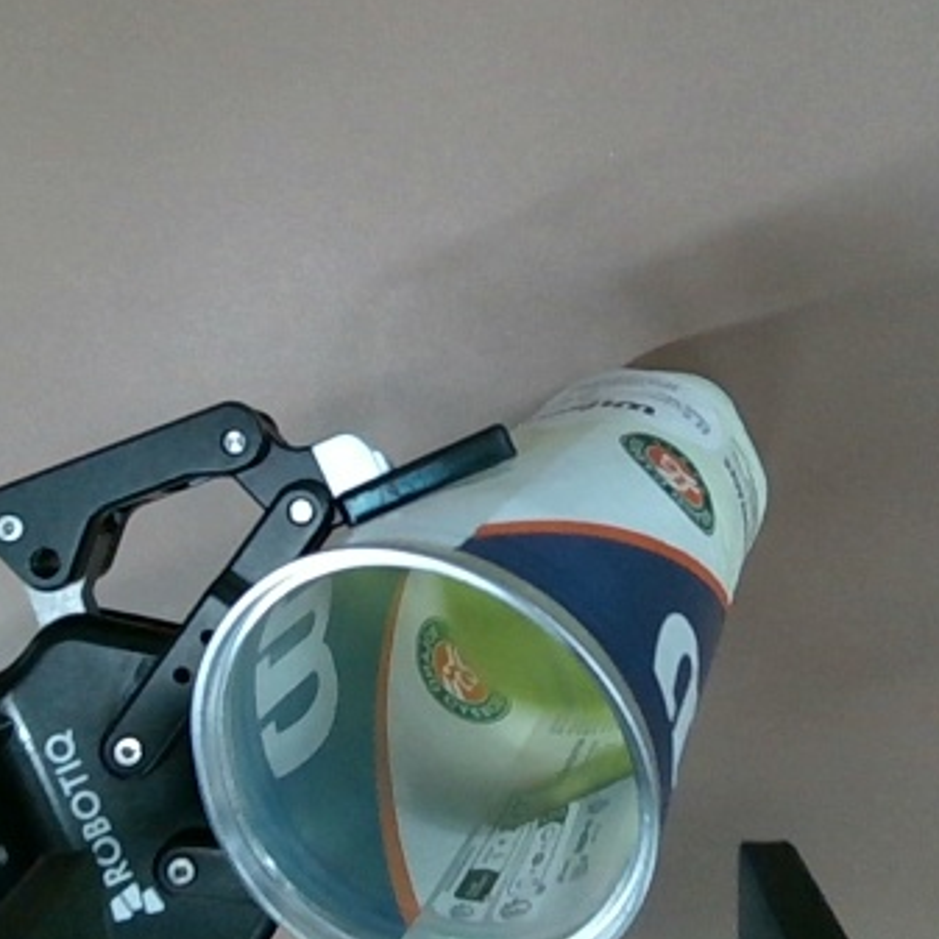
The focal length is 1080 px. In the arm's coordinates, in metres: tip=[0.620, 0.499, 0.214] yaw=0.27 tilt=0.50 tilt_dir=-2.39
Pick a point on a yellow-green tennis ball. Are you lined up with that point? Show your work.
Yellow-green tennis ball: pixel (528, 686)
Spot straight below the gripper: (490, 780)
Gap right in the image: about 0.001 m
Gap up in the image: about 0.012 m
Image right, in the arm's axes = (cos(yaw), sin(yaw)) = (cos(0.27), sin(0.27)) = (0.964, 0.267)
Image up, in the arm's axes = (-sin(yaw), cos(yaw)) = (-0.267, 0.964)
Move = gap right * image right + gap up * image up = 0.001 * (0.964, 0.267) + 0.012 * (-0.267, 0.964) = (-0.002, 0.012) m
Goal = tip + move = (0.620, 0.499) + (-0.002, 0.012) = (0.618, 0.511) m
Distance to move = sqrt((-0.002)^2 + 0.012^2) = 0.012 m
Lined up (within 0.02 m)? 0.012 < 0.02, so yes
